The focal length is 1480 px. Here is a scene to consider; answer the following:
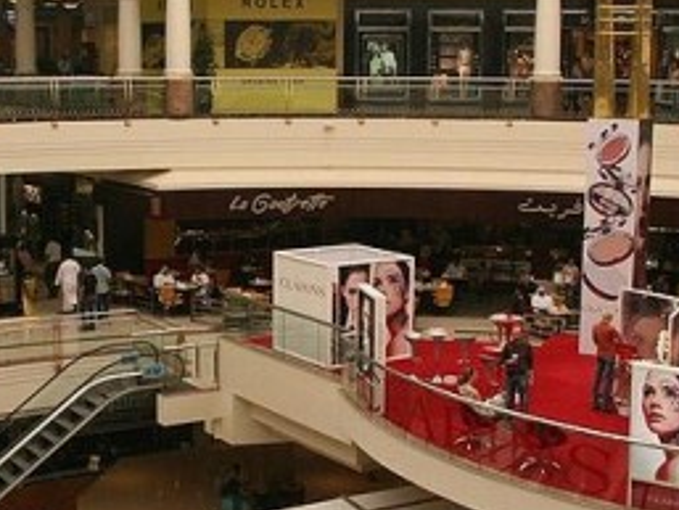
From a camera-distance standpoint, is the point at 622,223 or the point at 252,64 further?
the point at 252,64

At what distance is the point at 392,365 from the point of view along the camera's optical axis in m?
21.8

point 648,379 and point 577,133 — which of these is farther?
point 577,133

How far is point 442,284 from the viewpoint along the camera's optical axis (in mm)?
28417

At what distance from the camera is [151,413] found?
77.0ft

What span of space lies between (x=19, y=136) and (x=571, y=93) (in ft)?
36.7

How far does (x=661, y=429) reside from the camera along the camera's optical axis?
16311mm

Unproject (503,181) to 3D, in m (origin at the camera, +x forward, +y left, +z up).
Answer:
(29.32, -3.17, 1.43)

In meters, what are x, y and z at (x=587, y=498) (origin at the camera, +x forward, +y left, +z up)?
(16.09, -2.65, -2.61)

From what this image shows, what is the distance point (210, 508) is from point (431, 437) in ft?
28.7

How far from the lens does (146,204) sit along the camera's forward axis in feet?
98.1

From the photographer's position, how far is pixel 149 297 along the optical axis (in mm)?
26314

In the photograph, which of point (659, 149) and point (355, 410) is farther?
point (659, 149)

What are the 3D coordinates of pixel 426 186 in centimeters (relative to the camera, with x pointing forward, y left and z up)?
(2953, -170, 135)

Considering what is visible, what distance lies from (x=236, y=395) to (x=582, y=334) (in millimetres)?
5490

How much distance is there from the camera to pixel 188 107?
98.8ft

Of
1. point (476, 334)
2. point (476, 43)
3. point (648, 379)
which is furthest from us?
point (476, 43)

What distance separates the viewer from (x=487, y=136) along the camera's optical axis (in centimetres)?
3016

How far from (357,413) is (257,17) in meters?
16.2

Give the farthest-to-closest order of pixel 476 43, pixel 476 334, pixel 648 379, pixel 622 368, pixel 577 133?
pixel 476 43, pixel 577 133, pixel 476 334, pixel 622 368, pixel 648 379

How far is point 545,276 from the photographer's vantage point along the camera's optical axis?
30.8 metres

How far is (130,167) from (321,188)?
3.85 m

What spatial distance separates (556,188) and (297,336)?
835 centimetres
